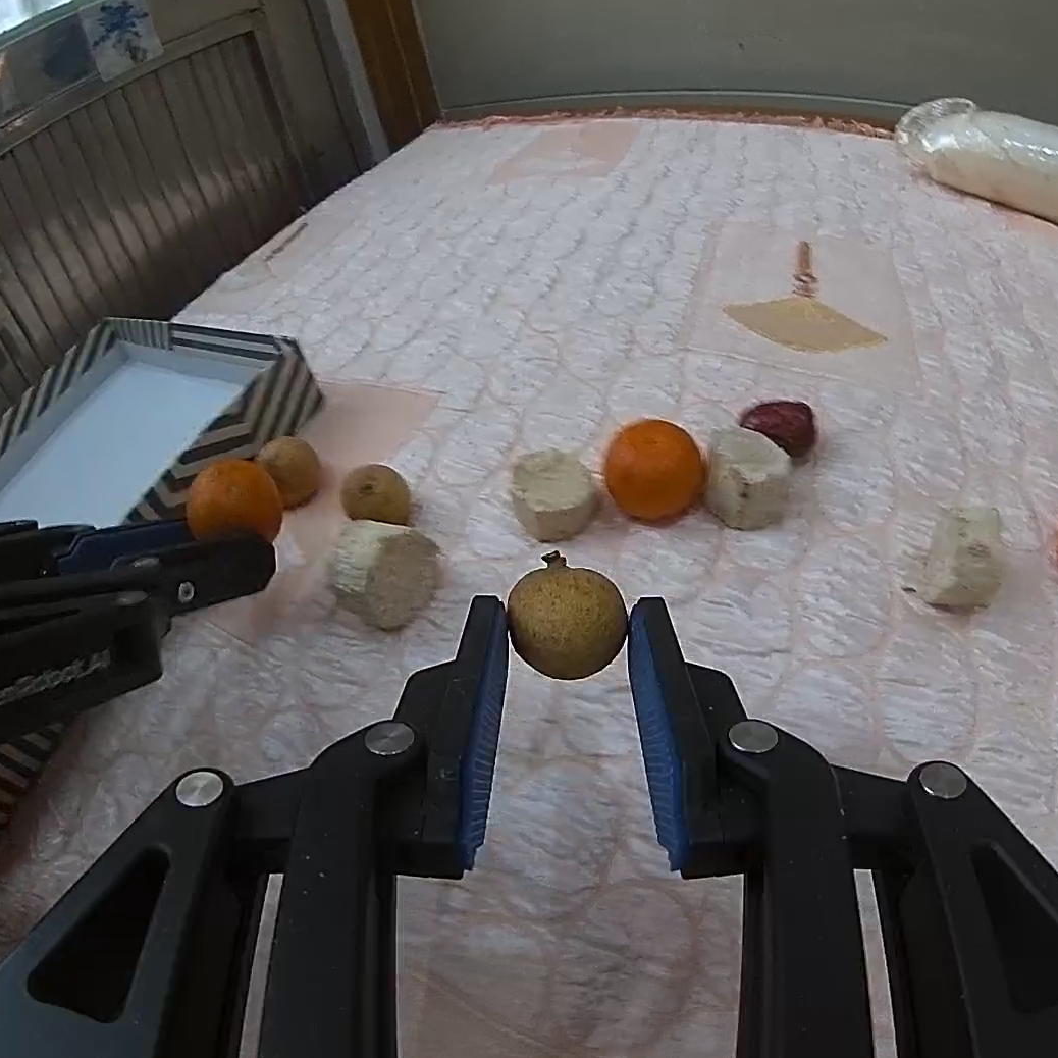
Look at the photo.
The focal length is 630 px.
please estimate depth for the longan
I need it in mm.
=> 115
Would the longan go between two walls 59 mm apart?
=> Yes.
